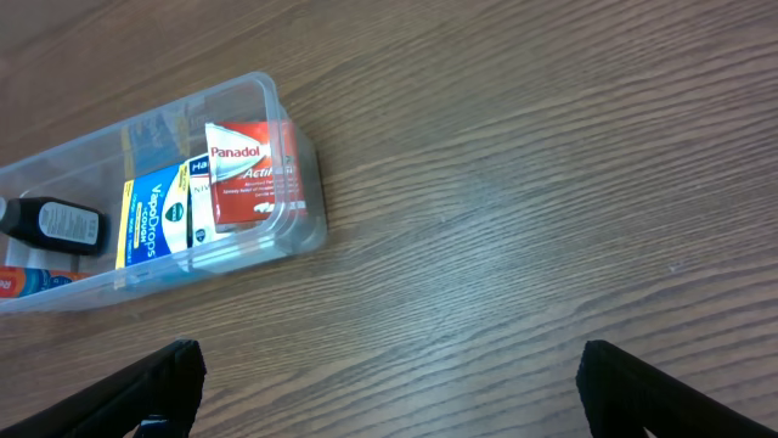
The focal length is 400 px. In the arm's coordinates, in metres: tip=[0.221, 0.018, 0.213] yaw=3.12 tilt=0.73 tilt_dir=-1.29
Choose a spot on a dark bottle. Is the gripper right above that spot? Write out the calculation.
Dark bottle: at (63, 226)
Going straight down, the gripper lands at: (460, 335)
Offset right in the image ~ -0.382 m
Offset up in the image ~ 0.096 m
Image right, in the arm's axes = (cos(yaw), sin(yaw)) = (cos(3.12), sin(3.12)) = (-1.000, 0.022)
Image up, in the arm's axes = (-sin(yaw), cos(yaw)) = (-0.022, -1.000)
Move = offset right * image right + offset up * image up = -0.382 * (-1.000, 0.022) + 0.096 * (-0.022, -1.000) = (0.380, -0.104) m
Goal = tip + move = (0.221, 0.018) + (0.380, -0.104) = (0.601, -0.086) m
Length of the move = sqrt(0.380**2 + (-0.104)**2) = 0.394 m
Lined up (within 0.02 m)? 0.394 >= 0.02, so no
